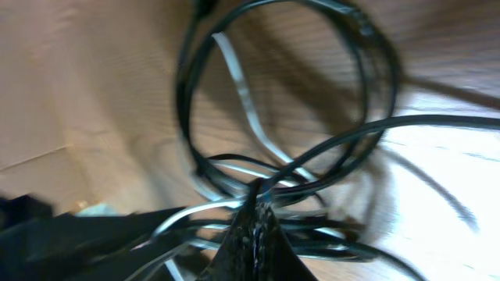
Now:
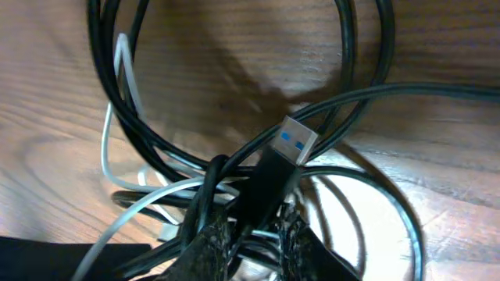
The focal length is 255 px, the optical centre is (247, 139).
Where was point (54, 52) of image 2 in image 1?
[164, 81]
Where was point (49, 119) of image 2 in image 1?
[167, 127]
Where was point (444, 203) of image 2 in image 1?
[474, 163]
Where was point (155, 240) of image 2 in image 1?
hidden
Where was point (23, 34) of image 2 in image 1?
[145, 72]
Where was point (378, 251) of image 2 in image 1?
[421, 211]
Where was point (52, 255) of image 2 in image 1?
on the gripper
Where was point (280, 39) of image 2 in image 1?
[308, 45]
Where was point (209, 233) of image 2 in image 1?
on the gripper
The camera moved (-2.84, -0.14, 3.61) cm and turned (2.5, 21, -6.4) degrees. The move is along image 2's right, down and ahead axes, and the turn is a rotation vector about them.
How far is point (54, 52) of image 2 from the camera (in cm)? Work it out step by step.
In image 1: (164, 81)
Lens distortion: small
Corrected for the turn = (164, 81) rotated by (-2.5, -21, 6.4) degrees = (51, 65)
Parallax in y = 65 - 52 = 13 px
Pixels from centre = 65 - 139 = -74 px
Depth = (focal length * move down - pixels from centre * move ahead) / parallax = (255 * (-0.14) - (-74) * 3.61) / 13 = (-35.7 - (-267.14)) / 13 = 231.44 / 13 = 17.8 cm
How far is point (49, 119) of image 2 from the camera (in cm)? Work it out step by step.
In image 1: (167, 127)
Lens distortion: small
Corrected for the turn = (167, 127) rotated by (-2.5, -21, 6.4) degrees = (47, 120)
Parallax in x = 47 - 49 = -2 px, too small to triangulate
Depth by eye ≈ 21.0 cm
